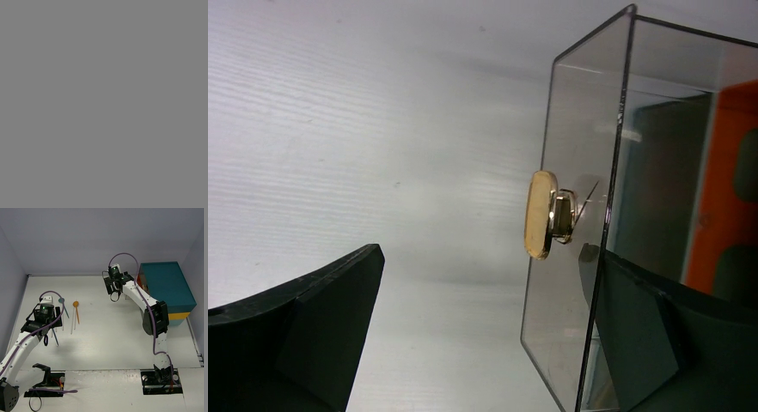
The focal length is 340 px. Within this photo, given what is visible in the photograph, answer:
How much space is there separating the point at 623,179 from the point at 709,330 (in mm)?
235

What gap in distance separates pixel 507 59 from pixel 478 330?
0.215 m

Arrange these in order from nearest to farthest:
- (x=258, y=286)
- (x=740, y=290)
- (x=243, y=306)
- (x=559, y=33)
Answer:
(x=243, y=306), (x=740, y=290), (x=258, y=286), (x=559, y=33)

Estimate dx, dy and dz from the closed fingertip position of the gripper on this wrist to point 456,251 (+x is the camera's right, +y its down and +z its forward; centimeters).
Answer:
(-1.8, 1.5, 11.3)

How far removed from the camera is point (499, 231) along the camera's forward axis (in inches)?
10.57

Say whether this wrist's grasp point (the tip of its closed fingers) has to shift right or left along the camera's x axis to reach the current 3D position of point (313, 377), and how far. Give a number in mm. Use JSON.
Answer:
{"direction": "left", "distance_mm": 45}

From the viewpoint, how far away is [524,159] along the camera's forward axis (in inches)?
10.47

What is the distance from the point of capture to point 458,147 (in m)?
0.253

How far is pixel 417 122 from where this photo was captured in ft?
0.798

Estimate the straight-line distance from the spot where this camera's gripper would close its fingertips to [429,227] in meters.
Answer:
0.113

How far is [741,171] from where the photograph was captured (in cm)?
20.6

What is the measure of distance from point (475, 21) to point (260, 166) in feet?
0.592

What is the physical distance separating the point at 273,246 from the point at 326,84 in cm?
11.7

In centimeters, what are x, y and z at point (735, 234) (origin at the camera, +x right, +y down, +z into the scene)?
(16.0, 1.9, 21.0)

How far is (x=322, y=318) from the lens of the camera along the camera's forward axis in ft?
0.315

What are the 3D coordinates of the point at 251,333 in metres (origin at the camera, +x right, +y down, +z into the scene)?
(-0.046, 0.026, 0.067)

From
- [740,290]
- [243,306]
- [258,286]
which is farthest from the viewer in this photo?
[258,286]

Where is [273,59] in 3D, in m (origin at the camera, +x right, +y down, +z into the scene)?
(-0.134, -0.095, 0.217)

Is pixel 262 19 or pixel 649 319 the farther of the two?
pixel 262 19

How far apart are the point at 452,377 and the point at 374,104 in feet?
0.723

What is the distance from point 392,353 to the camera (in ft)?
0.856

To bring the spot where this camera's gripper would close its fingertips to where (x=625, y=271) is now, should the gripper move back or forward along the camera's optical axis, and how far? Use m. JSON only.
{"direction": "back", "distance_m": 0.043}

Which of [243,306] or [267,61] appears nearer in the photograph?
[243,306]

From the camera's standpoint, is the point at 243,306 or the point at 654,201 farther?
the point at 654,201

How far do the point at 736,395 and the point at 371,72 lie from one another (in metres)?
0.244

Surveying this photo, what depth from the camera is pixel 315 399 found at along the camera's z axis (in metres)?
0.092

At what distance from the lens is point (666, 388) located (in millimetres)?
80
